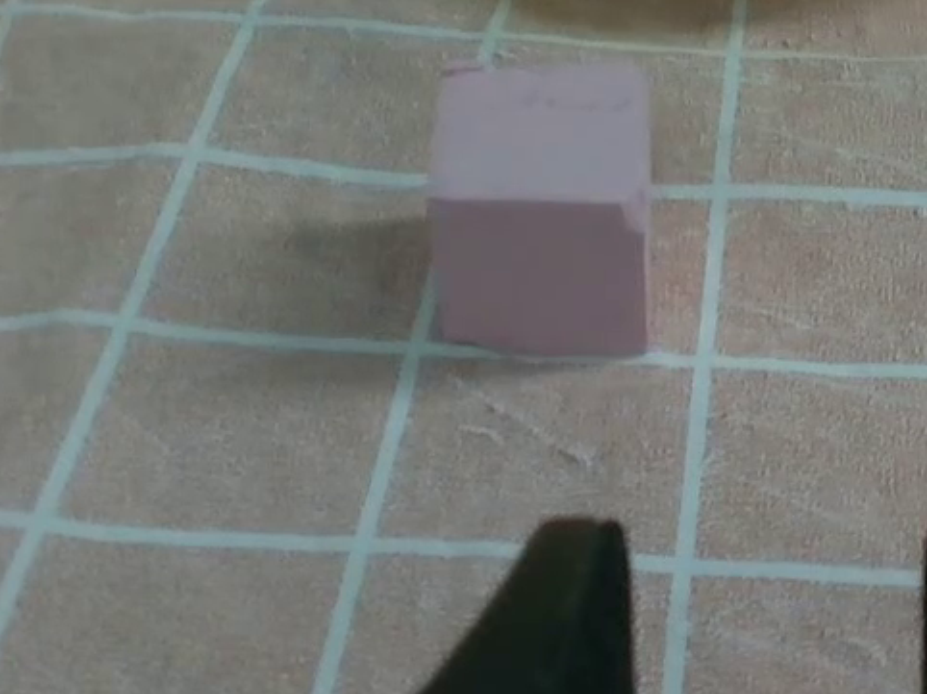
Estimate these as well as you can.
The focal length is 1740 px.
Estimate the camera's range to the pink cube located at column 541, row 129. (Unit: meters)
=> From the lens, the pink cube located at column 541, row 129 is about 0.273 meters away.
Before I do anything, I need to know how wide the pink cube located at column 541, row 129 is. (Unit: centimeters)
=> The real width of the pink cube located at column 541, row 129 is roughly 3.3 centimeters.
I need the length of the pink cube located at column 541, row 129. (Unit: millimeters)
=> A ruler laid along the pink cube located at column 541, row 129 would read about 46 millimeters.
